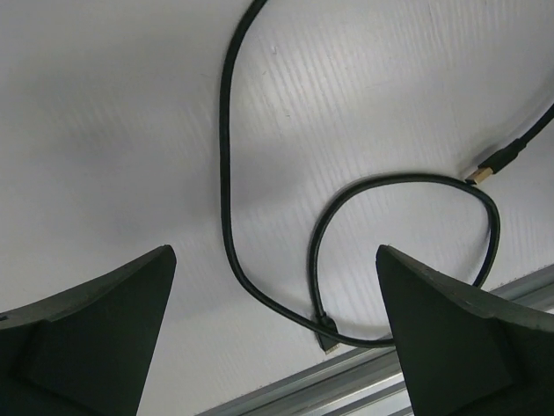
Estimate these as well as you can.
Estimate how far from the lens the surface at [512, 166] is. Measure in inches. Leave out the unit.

8.9

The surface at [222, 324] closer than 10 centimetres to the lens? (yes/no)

No

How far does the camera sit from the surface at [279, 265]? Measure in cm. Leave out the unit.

22.3

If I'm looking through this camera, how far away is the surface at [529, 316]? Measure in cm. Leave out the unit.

7.4

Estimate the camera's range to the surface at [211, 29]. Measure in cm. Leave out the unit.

17.6

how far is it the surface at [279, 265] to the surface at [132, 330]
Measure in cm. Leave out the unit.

12.5

